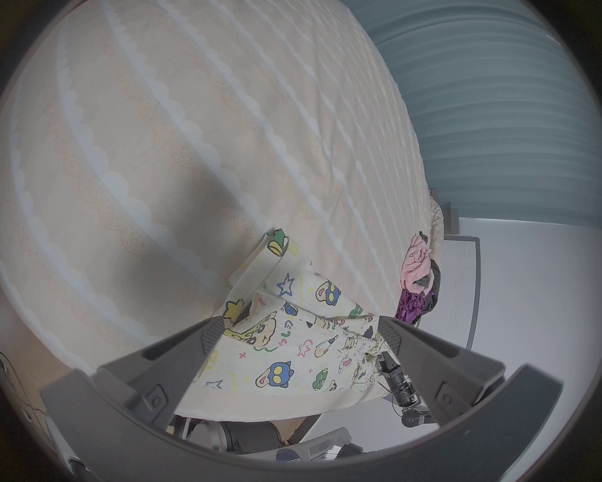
**closer one? the surface at column 393, row 210 / the surface at column 184, row 194**
the surface at column 184, row 194

**how far away is the surface at column 199, row 291 from the camera in this shot
I need it in millimeters.**
127 mm

**Work out how far the surface at column 217, row 221 is from the camera's viewpoint. I need it in millimeters.**
137 mm

**How long would a straight line from the surface at column 393, row 210 to the surface at column 217, row 221 be? I need it in millimeters.**
459 mm

**Guess how far the surface at column 293, row 188 is from the lens. I need it in millimeters.**
192 mm

